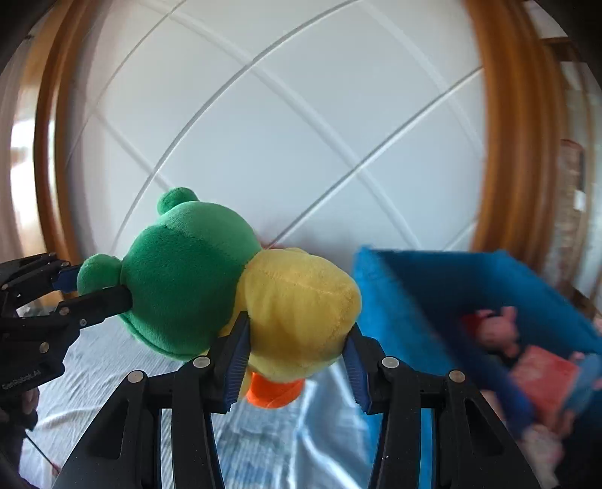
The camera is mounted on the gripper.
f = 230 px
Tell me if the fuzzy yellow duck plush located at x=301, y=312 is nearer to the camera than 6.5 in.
Yes.
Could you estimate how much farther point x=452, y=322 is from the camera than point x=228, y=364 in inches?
Approximately 15.3 in.
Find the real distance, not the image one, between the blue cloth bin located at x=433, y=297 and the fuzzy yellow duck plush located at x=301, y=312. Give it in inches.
Approximately 18.6 in.
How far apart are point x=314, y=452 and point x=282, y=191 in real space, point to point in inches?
Approximately 24.0 in.
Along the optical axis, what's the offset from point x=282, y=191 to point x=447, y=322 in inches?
Approximately -5.4 in.
